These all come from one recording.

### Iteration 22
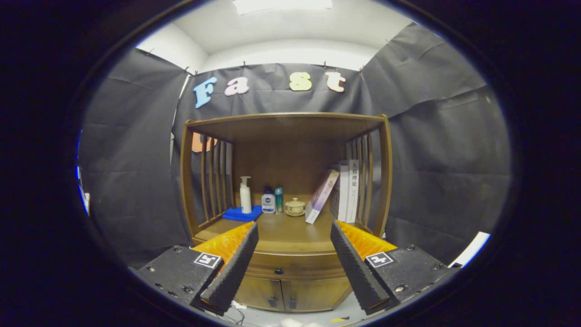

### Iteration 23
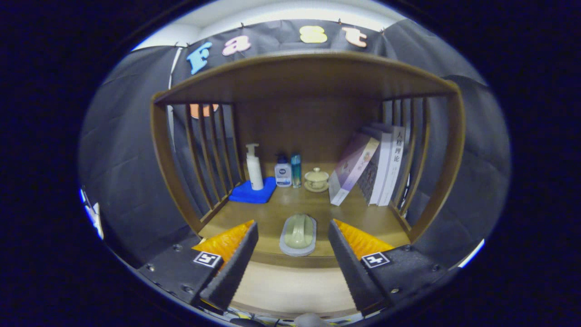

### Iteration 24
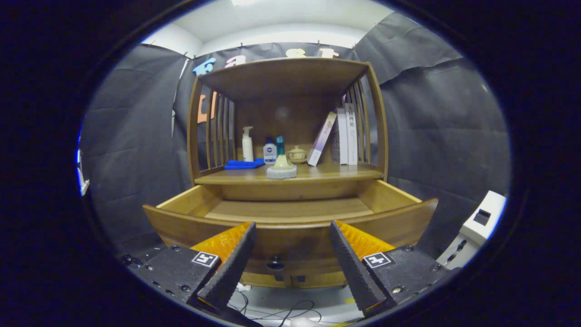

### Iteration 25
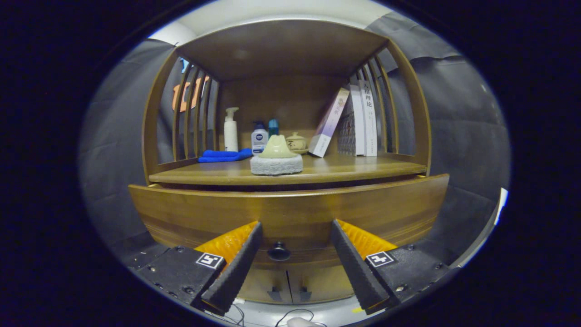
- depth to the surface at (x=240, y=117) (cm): 50
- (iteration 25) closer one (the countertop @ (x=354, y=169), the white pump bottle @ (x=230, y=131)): countertop
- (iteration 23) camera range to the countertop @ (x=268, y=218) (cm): 37
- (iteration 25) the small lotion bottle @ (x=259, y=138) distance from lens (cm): 48
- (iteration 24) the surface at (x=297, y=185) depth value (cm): 46
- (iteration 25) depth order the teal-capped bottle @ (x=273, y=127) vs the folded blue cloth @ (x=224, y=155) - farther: teal-capped bottle
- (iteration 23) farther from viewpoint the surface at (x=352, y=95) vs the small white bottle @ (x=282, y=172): small white bottle @ (x=282, y=172)
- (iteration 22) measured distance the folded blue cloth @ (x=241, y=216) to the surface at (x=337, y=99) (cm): 120
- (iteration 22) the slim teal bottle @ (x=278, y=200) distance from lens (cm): 62
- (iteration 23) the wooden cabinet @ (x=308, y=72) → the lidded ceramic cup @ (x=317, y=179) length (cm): 36
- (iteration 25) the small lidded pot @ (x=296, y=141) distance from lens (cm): 44
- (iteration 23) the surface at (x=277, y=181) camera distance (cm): 54
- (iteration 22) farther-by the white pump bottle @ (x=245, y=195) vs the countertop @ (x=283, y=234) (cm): 16
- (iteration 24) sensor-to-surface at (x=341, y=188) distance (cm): 46
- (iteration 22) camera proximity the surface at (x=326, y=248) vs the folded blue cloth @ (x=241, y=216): surface at (x=326, y=248)
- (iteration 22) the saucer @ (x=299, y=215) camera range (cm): 58
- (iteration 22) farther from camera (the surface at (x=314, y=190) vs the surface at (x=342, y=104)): surface at (x=342, y=104)
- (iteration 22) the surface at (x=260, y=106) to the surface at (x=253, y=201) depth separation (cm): 41
